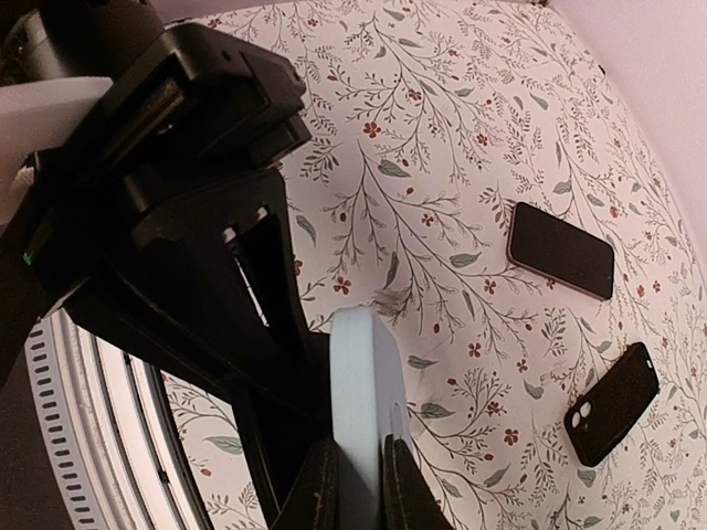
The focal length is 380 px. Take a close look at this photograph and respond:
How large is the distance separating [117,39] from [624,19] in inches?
27.71

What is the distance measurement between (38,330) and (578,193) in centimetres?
59.5

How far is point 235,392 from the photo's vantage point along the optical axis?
9.8 cm

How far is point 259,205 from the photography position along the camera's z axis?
10.6cm

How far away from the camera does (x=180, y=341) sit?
91mm

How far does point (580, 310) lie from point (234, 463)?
1.203ft

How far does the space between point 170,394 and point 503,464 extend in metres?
0.300

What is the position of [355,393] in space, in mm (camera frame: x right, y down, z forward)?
(0, 33, 90)

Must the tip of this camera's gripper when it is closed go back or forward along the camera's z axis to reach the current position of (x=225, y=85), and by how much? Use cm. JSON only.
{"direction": "back", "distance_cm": 2.4}

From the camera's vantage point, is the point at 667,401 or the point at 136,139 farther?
the point at 667,401

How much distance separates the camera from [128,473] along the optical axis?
0.243m

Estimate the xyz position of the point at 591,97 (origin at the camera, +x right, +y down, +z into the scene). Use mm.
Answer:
(358, -250, 457)

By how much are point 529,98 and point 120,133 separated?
49.0cm

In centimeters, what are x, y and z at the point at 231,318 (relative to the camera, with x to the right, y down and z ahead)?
(-3.0, 1.3, 8.6)

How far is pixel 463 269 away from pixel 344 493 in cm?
29.6

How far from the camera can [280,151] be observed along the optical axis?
110mm

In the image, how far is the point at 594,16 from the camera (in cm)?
47.1

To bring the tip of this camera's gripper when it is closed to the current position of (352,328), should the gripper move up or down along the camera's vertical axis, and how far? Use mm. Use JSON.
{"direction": "up", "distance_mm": 35}

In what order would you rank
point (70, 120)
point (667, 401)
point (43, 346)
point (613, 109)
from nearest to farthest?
point (70, 120) < point (43, 346) < point (667, 401) < point (613, 109)

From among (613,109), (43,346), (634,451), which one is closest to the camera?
(43,346)

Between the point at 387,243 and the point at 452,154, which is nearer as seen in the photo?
the point at 387,243

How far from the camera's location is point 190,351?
0.093 meters

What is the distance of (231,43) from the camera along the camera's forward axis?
68 millimetres

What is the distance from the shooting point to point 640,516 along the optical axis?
29.7 cm

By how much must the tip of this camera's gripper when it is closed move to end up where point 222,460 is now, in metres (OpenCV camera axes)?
(-0.109, 0.108, 0.169)

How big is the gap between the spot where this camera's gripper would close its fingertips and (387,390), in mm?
20

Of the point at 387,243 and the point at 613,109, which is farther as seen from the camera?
the point at 613,109
